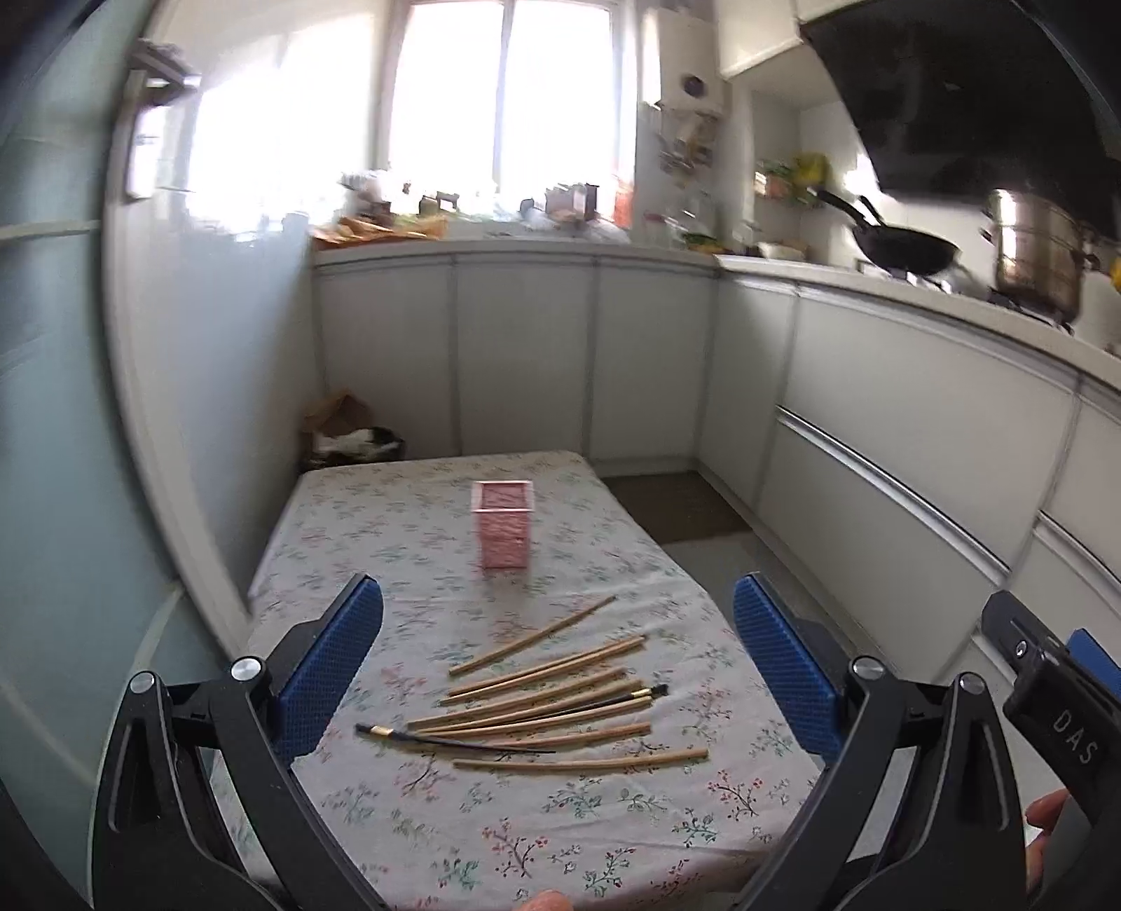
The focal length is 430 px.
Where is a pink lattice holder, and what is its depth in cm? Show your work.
Pixel: (511, 532)
Edges: (502, 481), (502, 567)
Span in the image = 567 − 481 = 86 px
Physical span ≈ 12.1 cm
Distance from the camera = focal length × physical span ÷ span in the image = 430 × 12.1 ÷ 86 = 60.5 cm
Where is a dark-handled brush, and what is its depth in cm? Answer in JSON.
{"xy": [359, 729], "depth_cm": 33.1}
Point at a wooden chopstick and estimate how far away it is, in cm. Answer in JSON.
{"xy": [527, 640], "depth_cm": 46.5}
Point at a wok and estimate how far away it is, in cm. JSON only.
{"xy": [893, 248], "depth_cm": 71.1}
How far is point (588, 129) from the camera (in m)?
1.482
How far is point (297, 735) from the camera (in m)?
0.060
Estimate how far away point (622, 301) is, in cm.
120.1
